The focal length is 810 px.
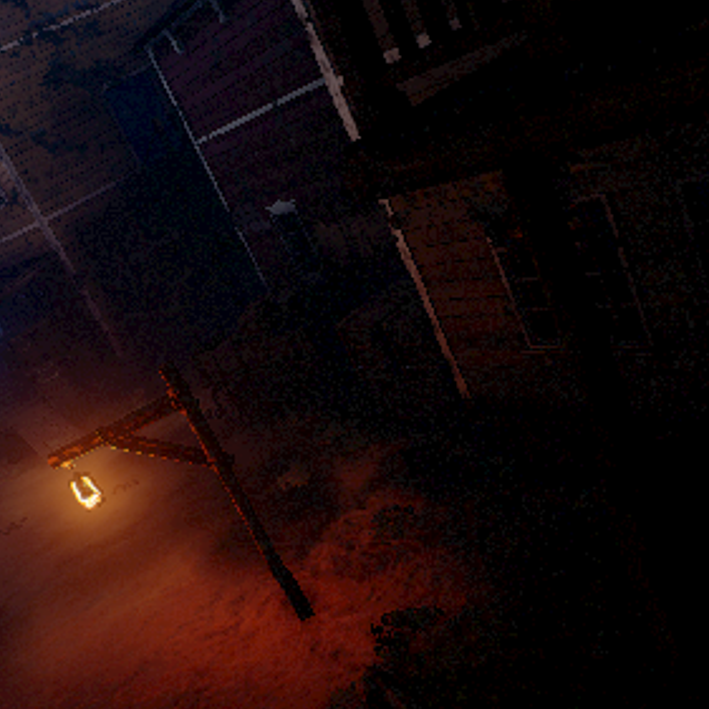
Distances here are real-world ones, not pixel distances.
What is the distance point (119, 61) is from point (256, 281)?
6924mm

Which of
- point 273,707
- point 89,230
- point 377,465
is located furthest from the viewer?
point 89,230

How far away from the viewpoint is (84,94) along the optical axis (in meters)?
21.1

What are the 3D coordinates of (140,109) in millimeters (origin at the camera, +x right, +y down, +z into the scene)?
(-8120, -9015, 30230)

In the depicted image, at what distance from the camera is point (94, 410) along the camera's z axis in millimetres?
21236

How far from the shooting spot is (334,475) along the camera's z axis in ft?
39.6

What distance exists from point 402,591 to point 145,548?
17.7ft

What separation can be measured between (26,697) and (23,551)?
5064 millimetres

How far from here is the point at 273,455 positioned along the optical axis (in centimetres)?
1371

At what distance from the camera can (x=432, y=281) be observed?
9070 millimetres

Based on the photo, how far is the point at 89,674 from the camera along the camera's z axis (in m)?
9.84

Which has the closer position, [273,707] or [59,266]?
[273,707]

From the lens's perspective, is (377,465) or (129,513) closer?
(377,465)

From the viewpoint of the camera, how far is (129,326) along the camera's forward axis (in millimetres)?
21586

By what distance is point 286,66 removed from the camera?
13.6 metres

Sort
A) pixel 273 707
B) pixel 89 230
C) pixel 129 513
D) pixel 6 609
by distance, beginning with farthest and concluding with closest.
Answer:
pixel 89 230
pixel 129 513
pixel 6 609
pixel 273 707

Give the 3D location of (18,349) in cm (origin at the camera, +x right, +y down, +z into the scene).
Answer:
(-896, -9, 2077)

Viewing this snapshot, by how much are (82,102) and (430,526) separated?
1637 centimetres

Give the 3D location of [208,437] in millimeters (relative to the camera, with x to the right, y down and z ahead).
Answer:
(-1558, 890, 8287)

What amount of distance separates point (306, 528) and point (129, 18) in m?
16.6

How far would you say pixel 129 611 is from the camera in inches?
429

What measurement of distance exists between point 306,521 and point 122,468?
6769 mm

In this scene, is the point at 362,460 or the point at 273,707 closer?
the point at 273,707
